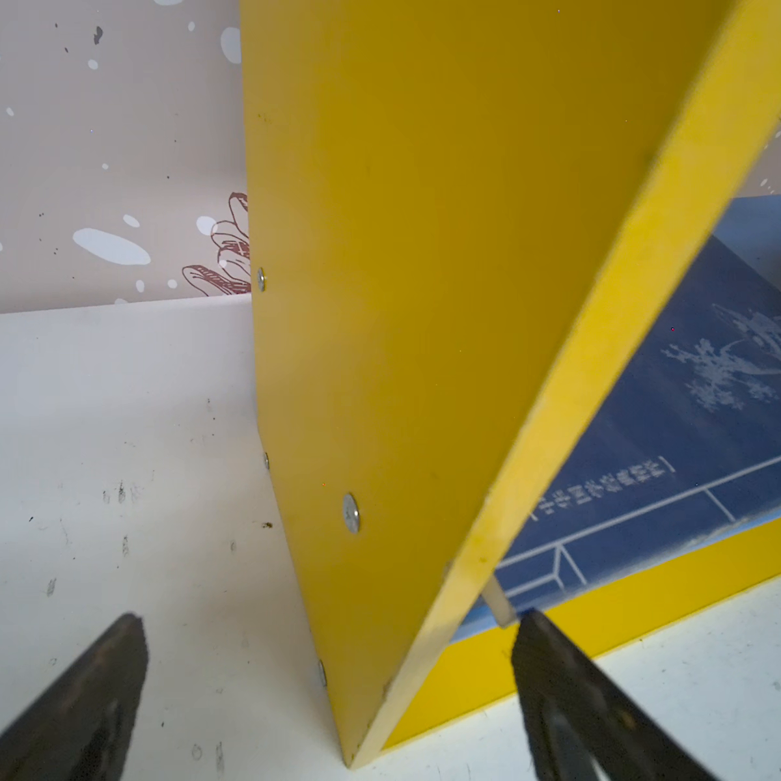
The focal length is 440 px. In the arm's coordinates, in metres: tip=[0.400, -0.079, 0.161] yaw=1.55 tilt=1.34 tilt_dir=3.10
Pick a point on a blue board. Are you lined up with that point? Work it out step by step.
Blue board: at (753, 416)
Where the gripper would land if it went straight down: below the image
Gap right in the image ~ 0.154 m
Gap up in the image ~ 0.070 m
Image right, in the arm's axes = (cos(yaw), sin(yaw)) = (cos(1.55), sin(1.55)) = (0.021, 1.000)
Image up, in the arm's axes = (-sin(yaw), cos(yaw)) = (-1.000, 0.021)
Move = gap right * image right + gap up * image up = 0.154 * (0.021, 1.000) + 0.070 * (-1.000, 0.021) = (-0.067, 0.155) m
Goal = tip + move = (0.400, -0.079) + (-0.067, 0.155) = (0.333, 0.076) m
Length of the move = sqrt((-0.067)**2 + 0.155**2) = 0.169 m
Lined up (within 0.02 m)? 0.169 >= 0.02, so no
